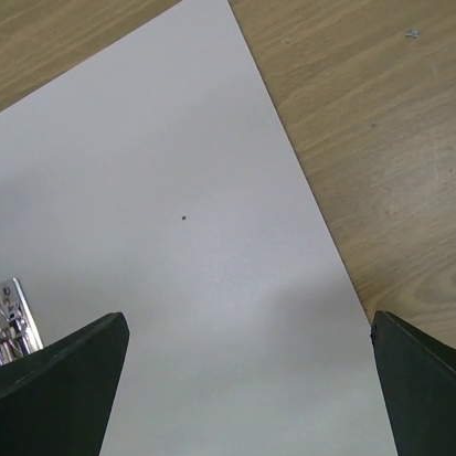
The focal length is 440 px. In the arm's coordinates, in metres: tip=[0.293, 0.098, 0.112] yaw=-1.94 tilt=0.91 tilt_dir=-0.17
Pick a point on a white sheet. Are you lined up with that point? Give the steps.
White sheet: pixel (247, 424)
Going straight down, the gripper lands at: (298, 304)
Error right in the picture ≈ -0.031 m
Error up in the picture ≈ -0.069 m
Picture right, in the arm's axes = (cos(yaw), sin(yaw)) = (cos(-1.94), sin(-1.94)) = (-0.361, -0.933)
Picture up, in the arm's axes = (-sin(yaw), cos(yaw)) = (0.933, -0.361)
Move = error right × picture right + error up × picture up = -0.031 × (-0.361, -0.933) + (-0.069) × (0.933, -0.361) = (-0.053, 0.054) m
Goal = tip + move = (0.293, 0.098) + (-0.053, 0.054) = (0.240, 0.152) m
Length of the move = √((-0.053)² + 0.054²) = 0.076 m
Lined up (within 0.02 m)? 0.076 ≥ 0.02, so no
